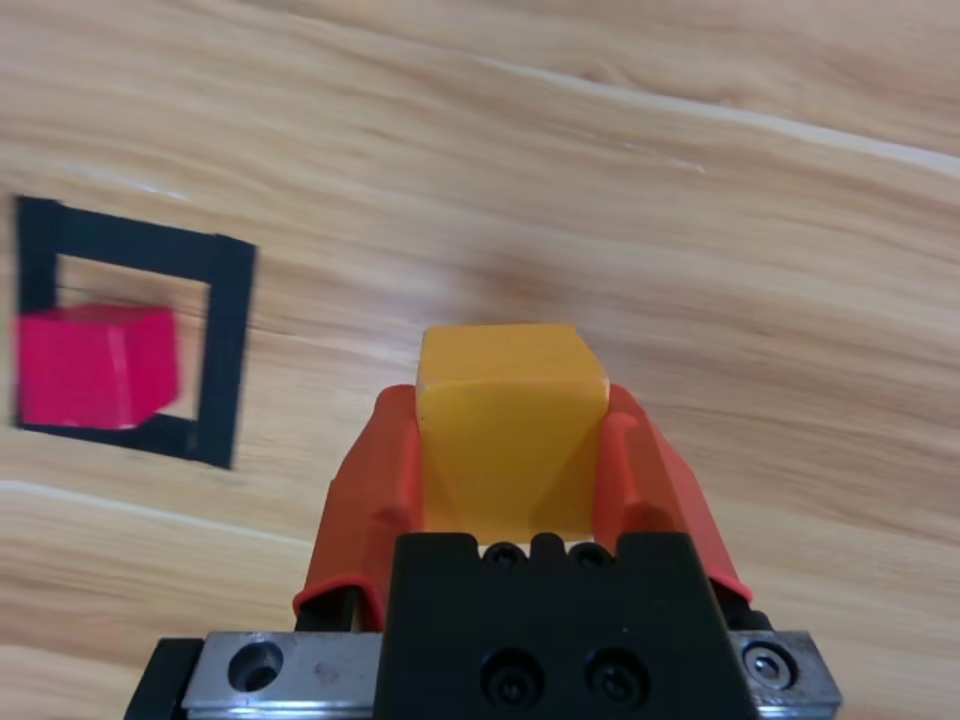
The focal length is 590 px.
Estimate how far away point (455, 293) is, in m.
0.24
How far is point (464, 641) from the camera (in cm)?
7.0
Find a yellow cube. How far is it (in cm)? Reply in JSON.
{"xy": [512, 396], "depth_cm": 12.6}
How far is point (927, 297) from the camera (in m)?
0.24
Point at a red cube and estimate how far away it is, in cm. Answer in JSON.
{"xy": [98, 363], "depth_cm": 21.3}
